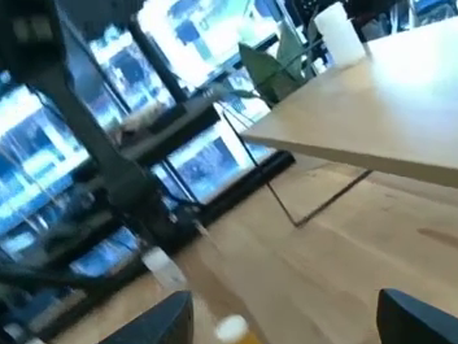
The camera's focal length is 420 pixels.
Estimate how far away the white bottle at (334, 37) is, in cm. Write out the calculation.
True span: about 3.3 cm
Edge pixels: (324, 43), (353, 28)
Span in pixels = sqrt((353 - 324)^2 + (43 - 28)^2) = 33 px
Distance = focal length * true span / span in pixels = 420 * 3.3 / 33 = 42.0 cm
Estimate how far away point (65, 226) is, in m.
1.10
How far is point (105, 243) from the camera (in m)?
1.09
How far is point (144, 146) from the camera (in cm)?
108.3
